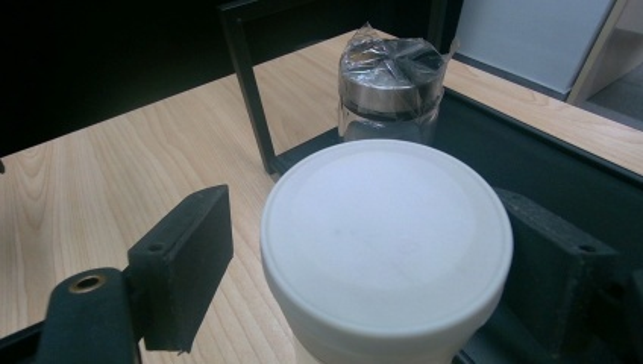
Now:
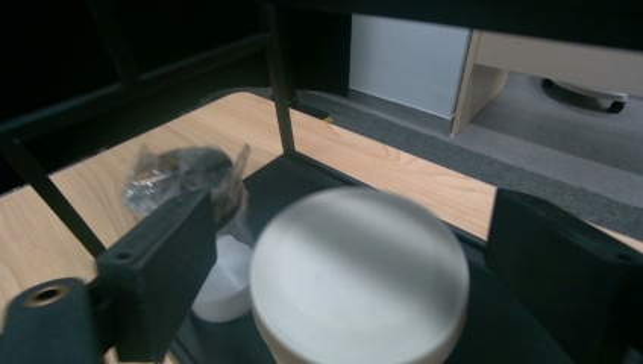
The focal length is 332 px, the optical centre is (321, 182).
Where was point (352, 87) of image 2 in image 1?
[455, 49]
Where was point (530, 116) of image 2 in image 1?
out of view
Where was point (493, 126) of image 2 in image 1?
[619, 107]
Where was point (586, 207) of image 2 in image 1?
out of view
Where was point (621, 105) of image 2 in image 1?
out of view
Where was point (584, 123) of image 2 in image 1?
out of view
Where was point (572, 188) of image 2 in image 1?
out of view
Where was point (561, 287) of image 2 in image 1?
on the gripper
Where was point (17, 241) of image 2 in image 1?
[185, 134]
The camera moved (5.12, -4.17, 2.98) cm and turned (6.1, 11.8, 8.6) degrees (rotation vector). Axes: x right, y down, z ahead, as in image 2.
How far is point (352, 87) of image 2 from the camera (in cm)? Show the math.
Same point in image 1: (455, 49)
Lens distortion: small
Corrected for the turn = (455, 49) rotated by (-6.1, -11.8, -8.6) degrees = (361, 82)
Parallax in x = 361 - 352 = 9 px, too small to triangulate
Depth ~ 181.1 cm
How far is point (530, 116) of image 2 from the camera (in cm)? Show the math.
Same point in image 1: out of view, so can't triangulate
Depth ~ 169.9 cm
